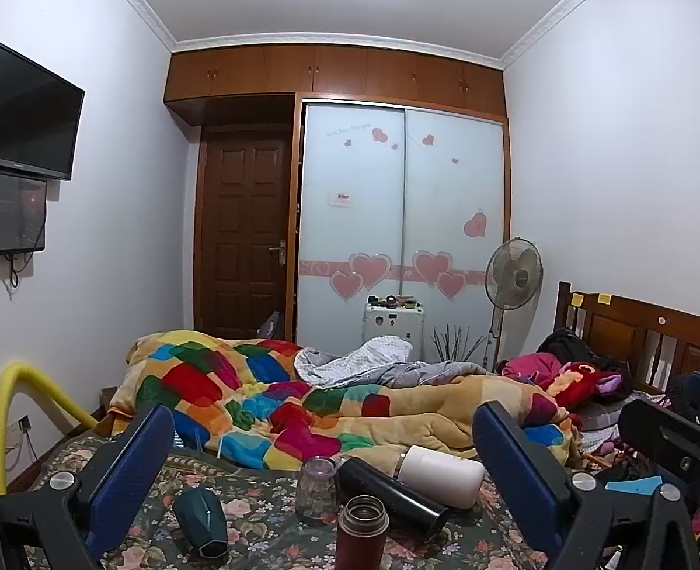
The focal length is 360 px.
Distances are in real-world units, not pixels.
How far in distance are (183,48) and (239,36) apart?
45.4cm

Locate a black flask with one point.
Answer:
(390, 498)

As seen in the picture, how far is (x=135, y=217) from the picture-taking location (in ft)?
6.705

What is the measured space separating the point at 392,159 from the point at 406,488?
7.400 ft

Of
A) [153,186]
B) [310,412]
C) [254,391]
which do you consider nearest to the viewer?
[310,412]

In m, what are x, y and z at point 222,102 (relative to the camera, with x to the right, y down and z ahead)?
(-0.938, -1.395, 2.347)

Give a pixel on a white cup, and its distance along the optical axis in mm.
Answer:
[436,475], 490 mm

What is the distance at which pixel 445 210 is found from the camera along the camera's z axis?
95.76 inches

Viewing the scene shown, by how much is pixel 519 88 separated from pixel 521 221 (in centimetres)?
100.1

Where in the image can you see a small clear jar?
[316, 490]

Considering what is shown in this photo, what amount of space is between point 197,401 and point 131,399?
0.238 m

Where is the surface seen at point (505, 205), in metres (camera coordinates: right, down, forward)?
(1.157, -0.595, 2.452)

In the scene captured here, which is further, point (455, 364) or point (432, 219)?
point (432, 219)

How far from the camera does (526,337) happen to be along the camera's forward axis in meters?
2.167

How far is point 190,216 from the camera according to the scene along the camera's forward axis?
114.98 inches

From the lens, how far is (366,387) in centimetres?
106.9

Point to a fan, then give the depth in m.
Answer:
(512, 276), 1.947 m

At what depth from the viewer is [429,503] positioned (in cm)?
43.4

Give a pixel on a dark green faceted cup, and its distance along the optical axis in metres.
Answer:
[201, 522], 0.366 metres

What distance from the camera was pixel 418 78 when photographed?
7.561ft

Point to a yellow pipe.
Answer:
[1, 413]

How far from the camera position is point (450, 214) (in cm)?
243.6

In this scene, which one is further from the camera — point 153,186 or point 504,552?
point 153,186
